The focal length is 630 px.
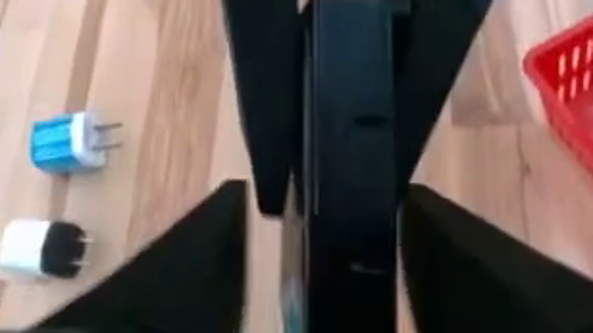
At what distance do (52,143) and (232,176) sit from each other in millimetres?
105

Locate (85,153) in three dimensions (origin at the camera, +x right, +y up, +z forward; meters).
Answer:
(-0.120, 0.008, 0.352)

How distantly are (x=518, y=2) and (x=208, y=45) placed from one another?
181 millimetres

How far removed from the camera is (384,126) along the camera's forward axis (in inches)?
3.65

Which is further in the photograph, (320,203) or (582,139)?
(582,139)

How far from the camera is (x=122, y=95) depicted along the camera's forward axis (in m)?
0.383

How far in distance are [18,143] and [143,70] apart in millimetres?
94

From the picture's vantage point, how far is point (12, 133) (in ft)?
1.293

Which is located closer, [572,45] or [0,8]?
[572,45]

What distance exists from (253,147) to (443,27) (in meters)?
0.034

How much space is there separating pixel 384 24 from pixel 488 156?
24.3cm

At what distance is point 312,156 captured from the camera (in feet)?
0.303

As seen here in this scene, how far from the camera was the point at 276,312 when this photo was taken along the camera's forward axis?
321 mm

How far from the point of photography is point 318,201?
0.091 m

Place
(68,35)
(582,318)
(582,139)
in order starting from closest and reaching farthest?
(582,318) → (582,139) → (68,35)

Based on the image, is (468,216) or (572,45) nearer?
(468,216)

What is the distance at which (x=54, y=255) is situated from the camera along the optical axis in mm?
334

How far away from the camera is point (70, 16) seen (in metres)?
0.414

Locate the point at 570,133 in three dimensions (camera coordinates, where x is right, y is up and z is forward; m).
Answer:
(0.122, 0.015, 0.283)

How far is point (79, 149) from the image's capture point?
1.143ft

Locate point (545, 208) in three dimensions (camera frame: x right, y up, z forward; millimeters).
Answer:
(118, -19, 306)

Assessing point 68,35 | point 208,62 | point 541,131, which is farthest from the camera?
point 68,35
